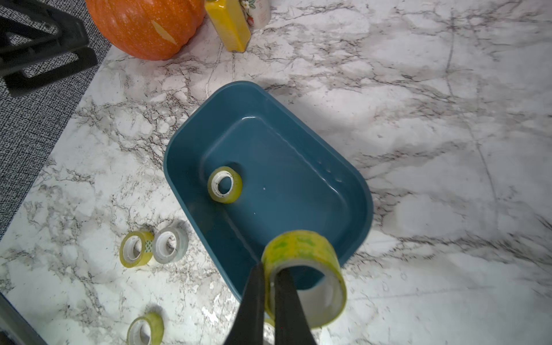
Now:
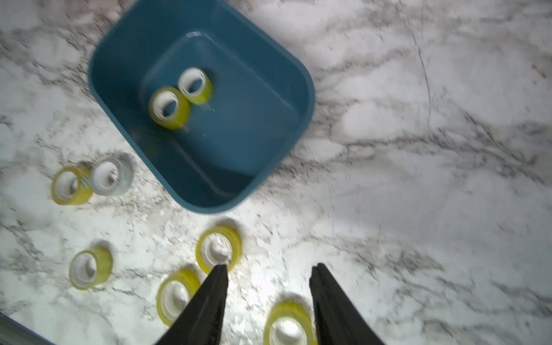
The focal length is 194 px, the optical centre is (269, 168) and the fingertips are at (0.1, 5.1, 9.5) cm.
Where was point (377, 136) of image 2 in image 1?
[436, 234]
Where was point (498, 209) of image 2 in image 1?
out of view
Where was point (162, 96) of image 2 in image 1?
[220, 174]
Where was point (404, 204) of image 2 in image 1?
[475, 320]
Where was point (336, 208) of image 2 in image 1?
[392, 310]
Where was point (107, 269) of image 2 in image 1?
[159, 338]
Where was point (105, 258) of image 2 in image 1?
[158, 326]
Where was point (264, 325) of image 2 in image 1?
out of view
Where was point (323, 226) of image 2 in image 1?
[378, 330]
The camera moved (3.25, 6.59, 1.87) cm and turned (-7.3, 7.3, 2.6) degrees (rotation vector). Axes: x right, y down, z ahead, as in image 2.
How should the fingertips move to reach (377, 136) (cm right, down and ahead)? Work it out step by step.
Same point in image 1: (436, 234)
Lens distortion: small, but non-square pixels can throw off triangulation
Estimated depth ≈ 22.4 cm
Right of the camera ≈ 12.5 cm
Down from the camera ≈ -3.5 cm
From the fingertips = (right, down, depth) − fingertips = (12.5, -3.5, 22.4) − (0.1, 5.1, 9.5) = (12.4, -8.6, 12.9) cm
Between the fingers? no
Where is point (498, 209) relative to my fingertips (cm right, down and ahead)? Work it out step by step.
Same point in image 1: out of view, so can't triangulate
Estimated depth ≈ 19.4 cm
Right of the camera ≈ 23.0 cm
Down from the camera ≈ 3.9 cm
From the fingertips = (right, down, depth) − fingertips = (23.0, 3.9, 19.4) − (0.1, 5.1, 9.5) = (22.9, -1.2, 9.9) cm
Between the fingers? no
